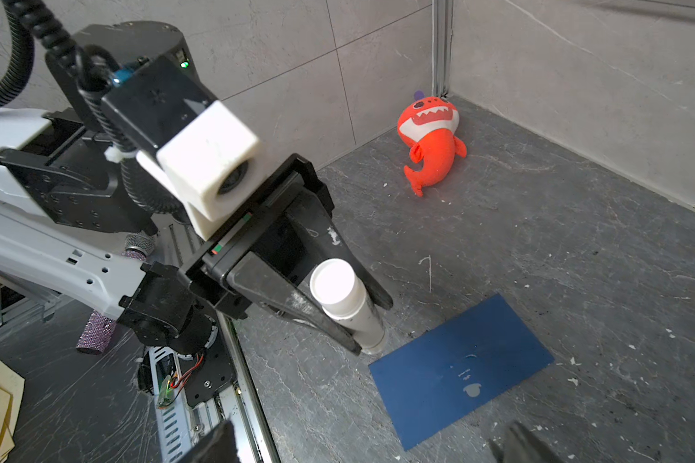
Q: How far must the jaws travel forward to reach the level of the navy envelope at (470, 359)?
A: In the pointing direction, the distance still to close between the jaws and the navy envelope at (470, 359) is 24.8 cm.
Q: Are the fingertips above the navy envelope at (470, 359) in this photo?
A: No.
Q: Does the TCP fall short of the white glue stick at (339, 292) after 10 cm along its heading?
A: No
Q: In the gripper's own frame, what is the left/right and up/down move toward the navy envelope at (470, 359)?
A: In the gripper's own frame, pointing the fingers straight at the navy envelope at (470, 359) calls for a shift of 13.7 cm to the right and 20.8 cm down.
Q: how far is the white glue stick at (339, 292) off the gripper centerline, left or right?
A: To be in line with the white glue stick at (339, 292), the fingertips should slide 1.4 cm to the left.
